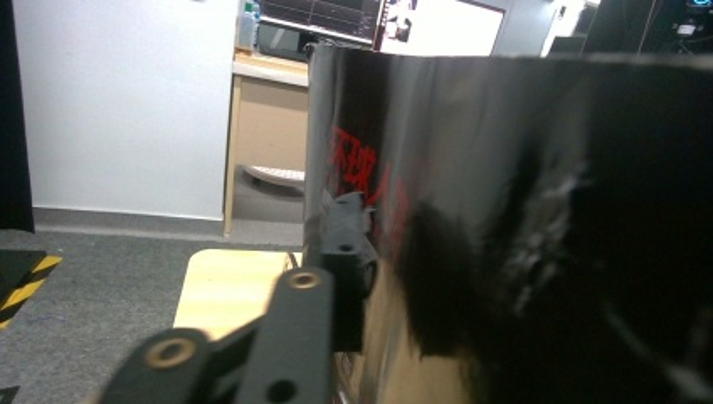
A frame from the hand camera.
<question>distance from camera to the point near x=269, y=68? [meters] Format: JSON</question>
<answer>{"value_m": 1.36}</answer>
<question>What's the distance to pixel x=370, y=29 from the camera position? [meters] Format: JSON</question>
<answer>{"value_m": 1.77}</answer>
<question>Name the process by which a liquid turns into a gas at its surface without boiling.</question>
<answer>Evaporation</answer>
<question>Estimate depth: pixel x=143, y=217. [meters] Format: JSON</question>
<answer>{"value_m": 1.49}</answer>
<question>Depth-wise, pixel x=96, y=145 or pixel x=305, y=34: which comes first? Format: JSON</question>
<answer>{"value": "pixel x=96, y=145"}</answer>
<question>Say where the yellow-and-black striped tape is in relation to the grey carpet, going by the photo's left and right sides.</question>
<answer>Above the carpet, at the left side</answer>
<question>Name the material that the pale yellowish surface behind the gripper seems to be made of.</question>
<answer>Wood, or something wood-like</answer>
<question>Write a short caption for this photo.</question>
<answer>A black robotic gripper holds a glossy dark item with red Chinese characters in a carpeted room.</answer>
